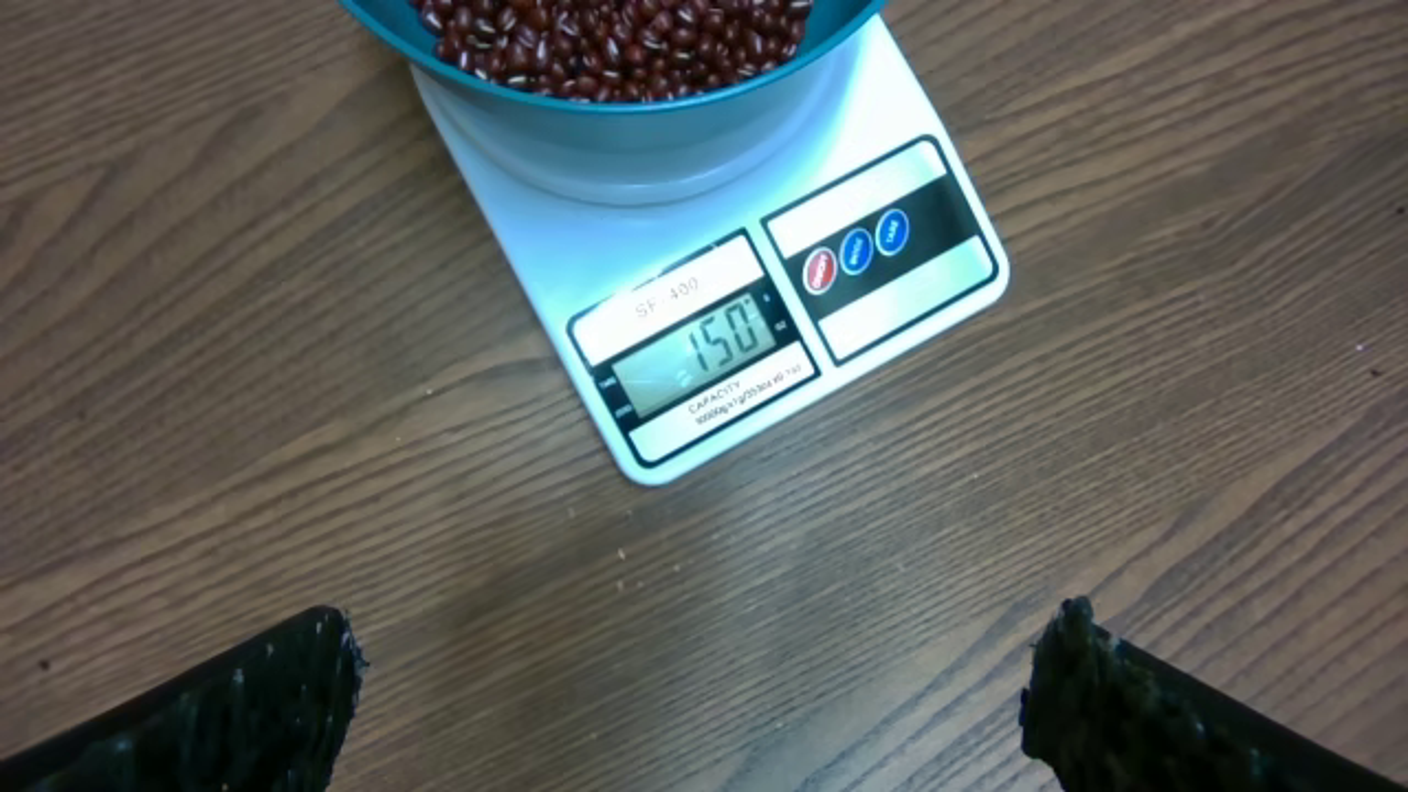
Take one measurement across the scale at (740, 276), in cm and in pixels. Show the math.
Physical size: about 14.9 cm
Edges: (523, 286), (914, 78)
Apparent size = sqrt((914 - 523)^2 + (286 - 78)^2) = 443 px
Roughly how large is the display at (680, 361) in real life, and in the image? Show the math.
Physical size: about 5.1 cm
Edges: (626, 390), (762, 319)
Apparent size = sqrt((762 - 626)^2 + (390 - 319)^2) = 153 px
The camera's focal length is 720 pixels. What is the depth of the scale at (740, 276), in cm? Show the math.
Distance = focal length * physical size / apparent size = 720 * 14.9 / 443 = 24.2 cm
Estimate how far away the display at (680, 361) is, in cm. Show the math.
Distance = focal length * physical size / apparent size = 720 * 5.1 / 153 = 24.0 cm
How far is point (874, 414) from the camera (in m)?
0.26
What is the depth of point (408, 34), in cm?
19.9
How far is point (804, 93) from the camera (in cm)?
23.2
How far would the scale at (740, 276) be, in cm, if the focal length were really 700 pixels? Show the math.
Distance = focal length * physical size / apparent size = 700 * 14.9 / 443 = 23.5 cm
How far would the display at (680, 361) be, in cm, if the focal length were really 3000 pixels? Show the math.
Distance = focal length * physical size / apparent size = 3000 * 5.1 / 153 = 100.0 cm
